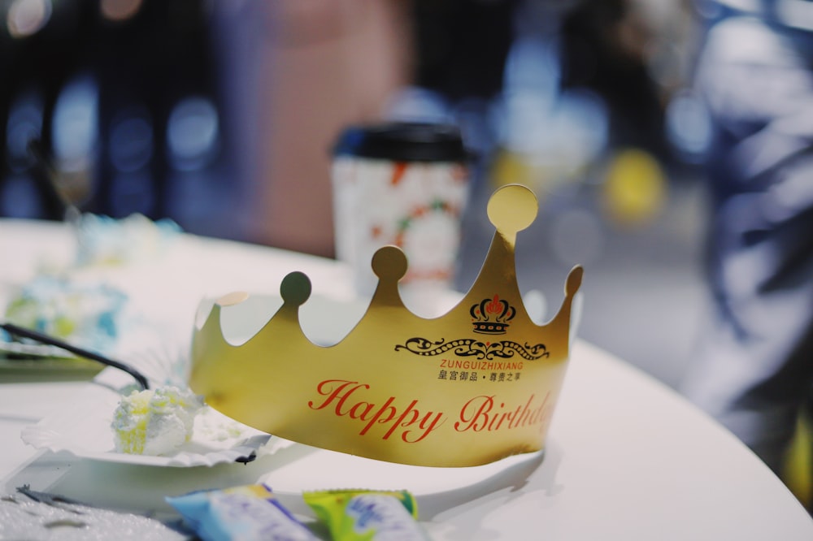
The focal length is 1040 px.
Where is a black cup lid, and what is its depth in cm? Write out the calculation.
Pixel: (403, 143)
Opposite edges: (338, 141), (462, 143)
Span in the image = √((462 - 338)² + (143 - 141)²) = 124 px
True span ≈ 8.9 cm
Depth = focal length · true span / span in the image = 1040 · 8.9 / 124 = 74.6 cm
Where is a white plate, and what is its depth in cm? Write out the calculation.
Pixel: (98, 435)
Opposite edges: (25, 428), (286, 445)
Span in the image = √((286 - 25)² + (445 - 428)²) = 262 px
True span ≈ 12.3 cm
Depth = focal length · true span / span in the image = 1040 · 12.3 / 262 = 48.8 cm
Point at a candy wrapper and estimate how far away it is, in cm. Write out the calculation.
Pixel: (368, 514)
Opposite edges: (308, 504), (427, 535)
Span in the image = √((427 - 308)² + (535 - 504)²) = 123 px
True span ≈ 5.0 cm
Depth = focal length · true span / span in the image = 1040 · 5.0 / 123 = 42.3 cm
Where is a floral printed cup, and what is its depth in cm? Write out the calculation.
Pixel: (400, 201)
Opposite edges: (397, 123), (405, 298)
Span in the image = √((405 - 397)² + (298 - 123)²) = 175 px
True span ≈ 12.9 cm
Depth = focal length · true span / span in the image = 1040 · 12.9 / 175 = 76.7 cm
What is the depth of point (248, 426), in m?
0.491
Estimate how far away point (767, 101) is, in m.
0.838
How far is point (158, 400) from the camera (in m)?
0.477
